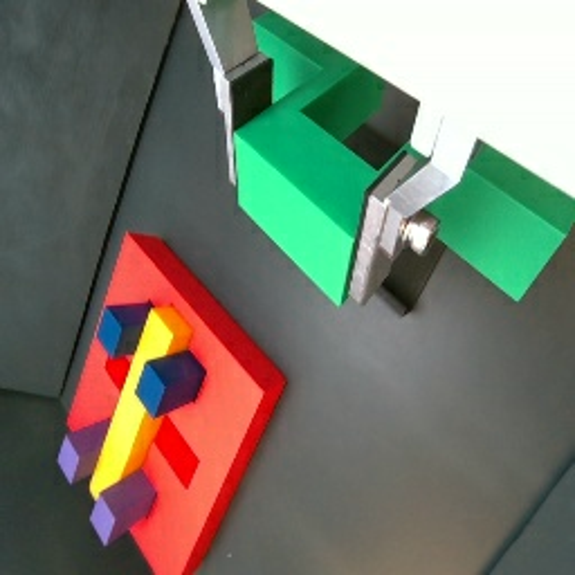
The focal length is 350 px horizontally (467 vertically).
Question: depth check: pixel (104, 39) vs pixel (293, 185), which is farther
Answer: Pixel (104, 39)

Question: depth check: pixel (331, 497) vs pixel (257, 126), which is farther
Answer: Pixel (331, 497)

Question: depth check: pixel (403, 313) vs pixel (135, 46), which is farther
Answer: Pixel (135, 46)

Question: Depth reading at pixel (153, 466)?
Answer: 40.8 cm

Question: Could you work out the distance between pixel (293, 185) and pixel (257, 126)?
Answer: 3.1 cm

